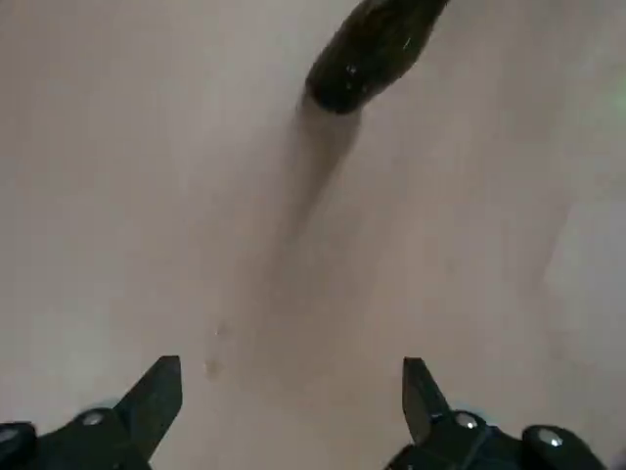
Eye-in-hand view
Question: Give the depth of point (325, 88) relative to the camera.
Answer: 47.1 centimetres

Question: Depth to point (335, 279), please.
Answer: 51.0 centimetres

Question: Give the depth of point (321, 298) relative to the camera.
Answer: 50.3 centimetres

